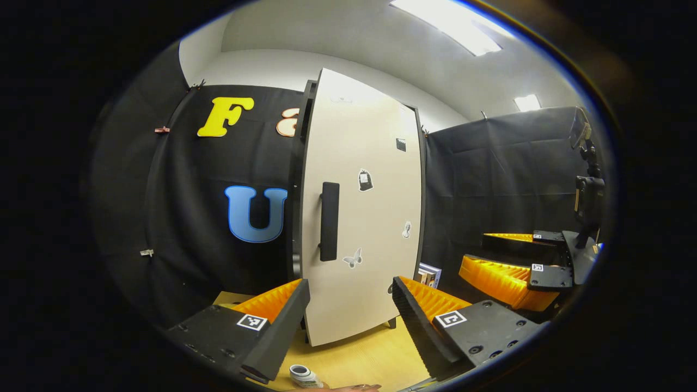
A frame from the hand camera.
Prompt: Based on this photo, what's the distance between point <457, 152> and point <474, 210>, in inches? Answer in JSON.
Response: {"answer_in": 21.4}

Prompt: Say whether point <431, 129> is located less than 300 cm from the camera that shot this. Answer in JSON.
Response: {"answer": true}

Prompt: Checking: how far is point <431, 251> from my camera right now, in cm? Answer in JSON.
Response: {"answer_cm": 126.3}

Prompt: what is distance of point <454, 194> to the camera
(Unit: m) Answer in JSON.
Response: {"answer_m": 1.171}

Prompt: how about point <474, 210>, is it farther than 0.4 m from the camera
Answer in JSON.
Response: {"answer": true}

